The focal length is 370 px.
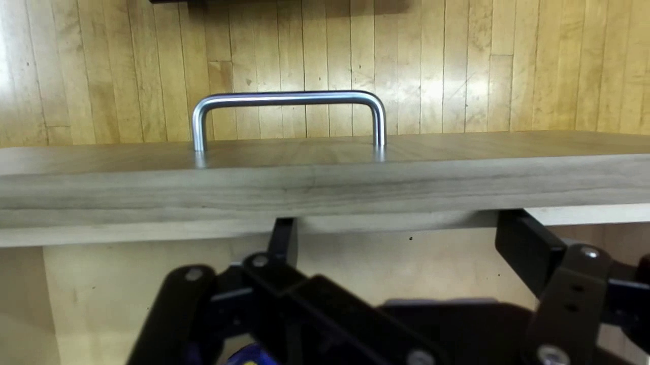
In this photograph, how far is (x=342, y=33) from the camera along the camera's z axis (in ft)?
3.002

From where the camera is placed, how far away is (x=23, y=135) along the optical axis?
917 mm

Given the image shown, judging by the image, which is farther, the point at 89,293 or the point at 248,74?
the point at 248,74

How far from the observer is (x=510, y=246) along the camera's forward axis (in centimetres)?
15.1

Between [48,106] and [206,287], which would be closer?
[206,287]

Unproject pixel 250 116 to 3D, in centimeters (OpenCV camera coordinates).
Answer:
(-19.4, -16.6, 93.5)

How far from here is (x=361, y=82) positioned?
94.3cm

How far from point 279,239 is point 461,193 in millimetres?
71

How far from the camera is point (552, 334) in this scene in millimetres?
76

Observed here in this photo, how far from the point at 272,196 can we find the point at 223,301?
44mm

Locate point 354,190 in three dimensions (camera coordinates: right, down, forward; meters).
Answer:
(0.010, 0.003, 0.142)

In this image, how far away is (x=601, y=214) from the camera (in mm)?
146

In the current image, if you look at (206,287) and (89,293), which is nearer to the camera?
(206,287)

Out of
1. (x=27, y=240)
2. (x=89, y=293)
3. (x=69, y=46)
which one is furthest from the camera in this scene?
(x=69, y=46)

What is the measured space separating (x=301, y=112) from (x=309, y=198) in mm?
820

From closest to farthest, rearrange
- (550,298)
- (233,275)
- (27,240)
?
(550,298) < (233,275) < (27,240)

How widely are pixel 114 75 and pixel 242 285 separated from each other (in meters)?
0.976

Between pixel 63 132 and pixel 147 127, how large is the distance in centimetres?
20.4

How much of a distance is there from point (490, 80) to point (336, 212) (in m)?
0.955

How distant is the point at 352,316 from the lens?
0.280ft

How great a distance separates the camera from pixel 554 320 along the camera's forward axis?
0.082 meters

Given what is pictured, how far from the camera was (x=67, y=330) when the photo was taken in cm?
27.4

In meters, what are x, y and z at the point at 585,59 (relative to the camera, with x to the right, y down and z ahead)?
(0.664, -0.317, 0.961)
